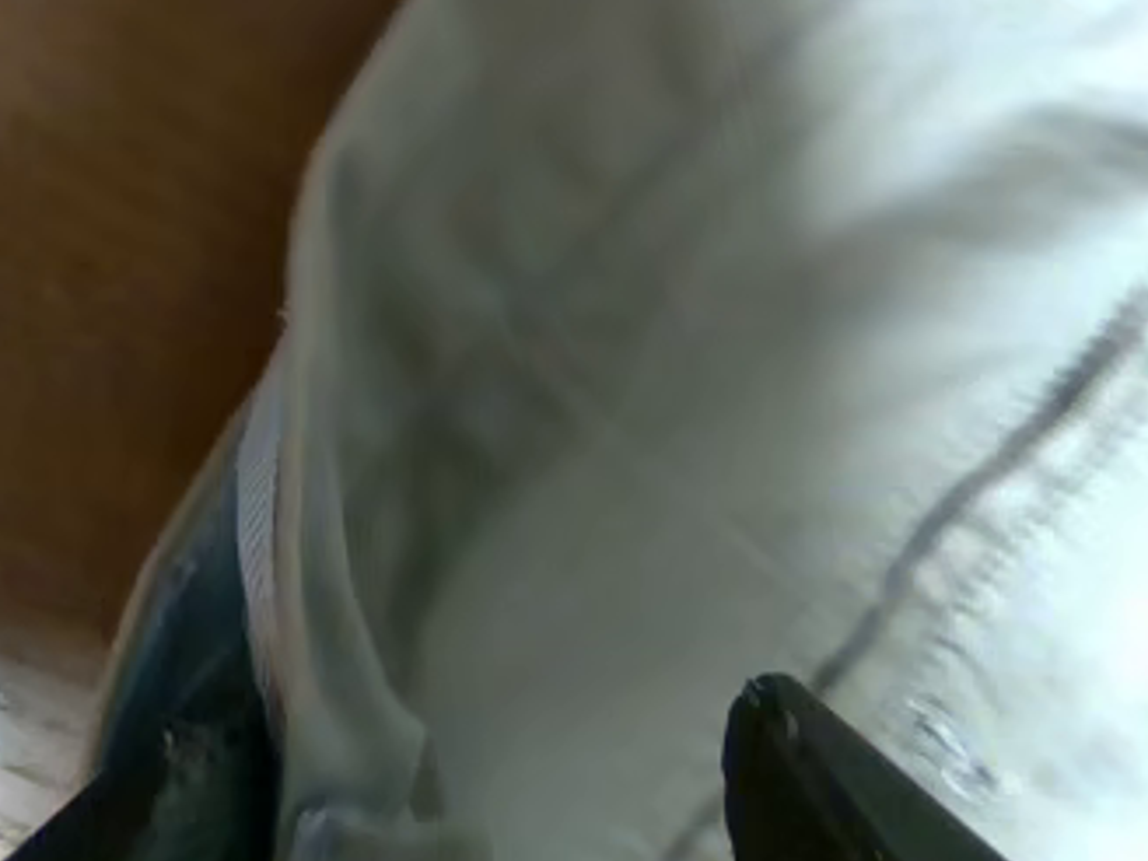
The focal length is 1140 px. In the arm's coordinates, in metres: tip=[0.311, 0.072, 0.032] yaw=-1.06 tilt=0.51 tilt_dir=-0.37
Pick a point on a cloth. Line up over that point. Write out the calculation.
Cloth: pixel (950, 337)
Going straight down, the gripper lands at: (347, 571)
Error right in the image ≈ 0.087 m
Error up in the image ≈ 0.025 m
Image right, in the arm's axes = (cos(yaw), sin(yaw)) = (cos(-1.06), sin(-1.06)) = (0.489, -0.872)
Image up, in the arm's axes = (-sin(yaw), cos(yaw)) = (0.872, 0.489)
Move = error right * image right + error up * image up = 0.087 * (0.489, -0.872) + 0.025 * (0.872, 0.489) = (0.064, -0.064) m
Goal = tip + move = (0.311, 0.072) + (0.064, -0.064) = (0.375, 0.008) m
Length of the move = sqrt(0.064^2 + (-0.064)^2) = 0.091 m
Lined up to begin with (within 0.02 m)? 0.091 >= 0.02, so no
